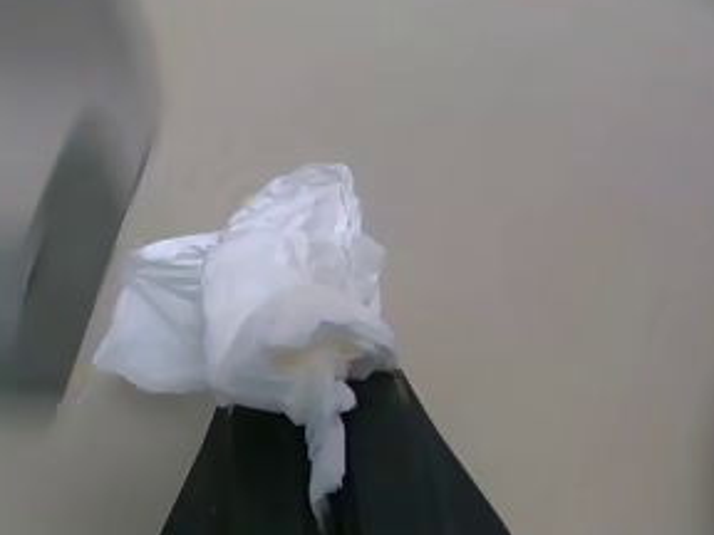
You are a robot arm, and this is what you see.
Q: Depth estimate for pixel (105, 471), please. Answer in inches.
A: Roughly 6.4 inches.
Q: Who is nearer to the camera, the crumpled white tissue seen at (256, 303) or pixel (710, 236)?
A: Looks like the crumpled white tissue seen at (256, 303).
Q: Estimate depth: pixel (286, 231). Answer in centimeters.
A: Looks like 12.4 centimeters.
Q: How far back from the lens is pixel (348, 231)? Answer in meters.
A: The camera is 0.126 meters from pixel (348, 231).
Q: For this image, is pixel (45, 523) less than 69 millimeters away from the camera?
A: No
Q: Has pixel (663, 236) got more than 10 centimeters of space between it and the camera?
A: Yes
